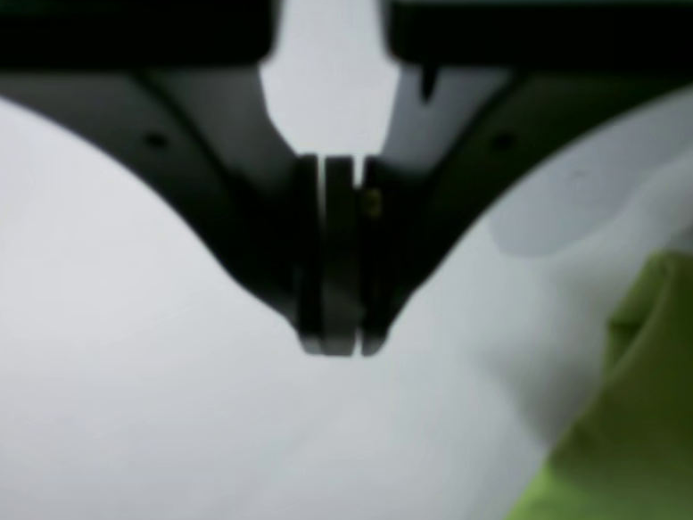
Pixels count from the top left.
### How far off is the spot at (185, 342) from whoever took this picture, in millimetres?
The spot at (185, 342) sits about 219 millimetres away.

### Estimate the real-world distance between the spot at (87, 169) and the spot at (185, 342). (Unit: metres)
The distance is about 0.089 metres.

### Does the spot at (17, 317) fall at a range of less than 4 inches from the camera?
no

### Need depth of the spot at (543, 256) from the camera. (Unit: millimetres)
Roughly 204 millimetres from the viewpoint.

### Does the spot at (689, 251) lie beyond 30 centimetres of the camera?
no

